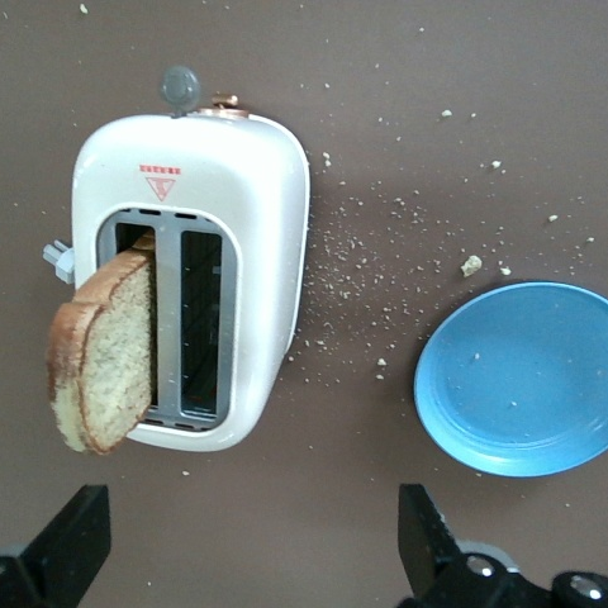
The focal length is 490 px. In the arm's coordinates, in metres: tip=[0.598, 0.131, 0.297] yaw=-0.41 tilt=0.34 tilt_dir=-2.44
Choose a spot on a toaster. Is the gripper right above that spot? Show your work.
Toaster: pixel (213, 180)
Where the gripper would land: (326, 250)
Error right in the picture ≈ -0.051 m
Error up in the picture ≈ 0.082 m
Picture right, in the arm's axes = (cos(yaw), sin(yaw)) = (cos(-0.41), sin(-0.41)) = (0.917, -0.399)
Picture up, in the arm's axes = (-sin(yaw), cos(yaw)) = (0.399, 0.917)
Move = error right × picture right + error up × picture up = -0.051 × (0.917, -0.399) + 0.082 × (0.399, 0.917) = (-0.014, 0.096) m
Target = tip + move = (0.598, 0.131) + (-0.014, 0.096) = (0.584, 0.227) m
Distance to move = √((-0.014)² + 0.096²) = 0.097 m
Lined up (within 0.02 m)? 0.097 ≥ 0.02, so no
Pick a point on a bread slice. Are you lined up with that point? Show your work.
Bread slice: pixel (100, 355)
Where the gripper would land: (326, 250)
Error right in the picture ≈ -0.106 m
Error up in the picture ≈ -0.002 m
Picture right, in the arm's axes = (cos(yaw), sin(yaw)) = (cos(-0.41), sin(-0.41)) = (0.917, -0.399)
Picture up, in the arm's axes = (-sin(yaw), cos(yaw)) = (0.399, 0.917)
Move = error right × picture right + error up × picture up = -0.106 × (0.917, -0.399) + (-0.002) × (0.399, 0.917) = (-0.098, 0.040) m
Target = tip + move = (0.598, 0.131) + (-0.098, 0.040) = (0.500, 0.171) m
Distance to move = √((-0.098)² + 0.040²) = 0.106 m
Lined up (within 0.02 m)? 0.106 ≥ 0.02, so no
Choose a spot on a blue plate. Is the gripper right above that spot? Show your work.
Blue plate: pixel (531, 379)
Where the gripper would land: (326, 250)
Error right in the picture ≈ 0.191 m
Error up in the picture ≈ -0.119 m
Picture right, in the arm's axes = (cos(yaw), sin(yaw)) = (cos(-0.41), sin(-0.41)) = (0.917, -0.399)
Picture up, in the arm's axes = (-sin(yaw), cos(yaw)) = (0.399, 0.917)
Move = error right × picture right + error up × picture up = 0.191 × (0.917, -0.399) + (-0.119) × (0.399, 0.917) = (0.128, -0.185) m
Target = tip + move = (0.598, 0.131) + (0.128, -0.185) = (0.726, -0.054) m
Distance to move = √(0.128² + (-0.185)²) = 0.225 m
Lined up (within 0.02 m)? 0.225 ≥ 0.02, so no
